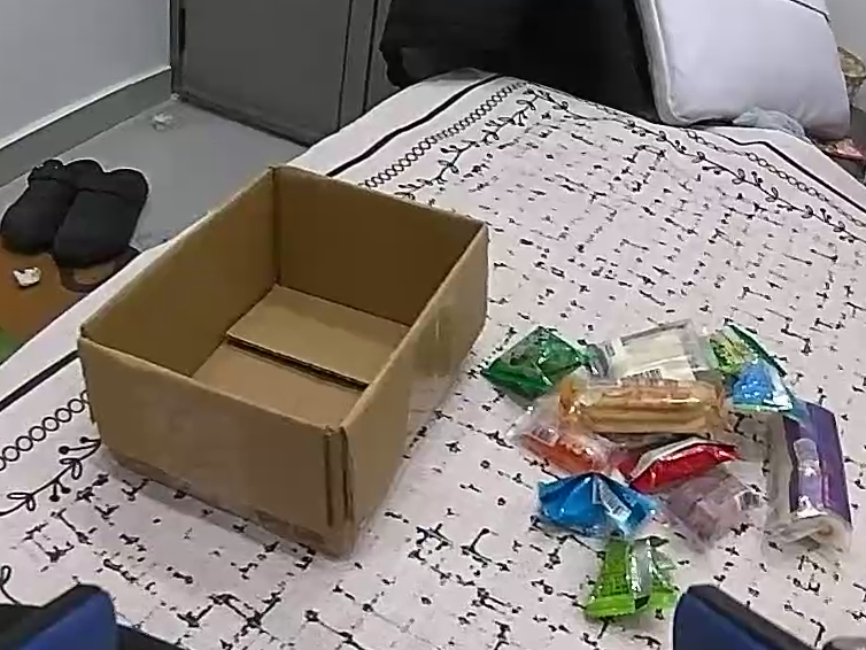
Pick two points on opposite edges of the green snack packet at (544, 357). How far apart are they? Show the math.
True size ≈ 4.9 cm
Edge pixels: (505, 388), (566, 341)
Apparent size = √((566 − 505)² + (388 − 341)²) = 77 px
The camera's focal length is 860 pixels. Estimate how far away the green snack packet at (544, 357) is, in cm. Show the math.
Distance from the camera = focal length × true size / apparent size = 860 × 4.9 / 77 = 54.7 cm
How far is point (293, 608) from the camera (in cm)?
41.8
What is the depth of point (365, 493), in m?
0.423
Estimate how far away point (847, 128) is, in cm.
99.1
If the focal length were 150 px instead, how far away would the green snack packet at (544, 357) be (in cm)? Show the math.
Distance from the camera = focal length × true size / apparent size = 150 × 4.9 / 77 = 9.5 cm
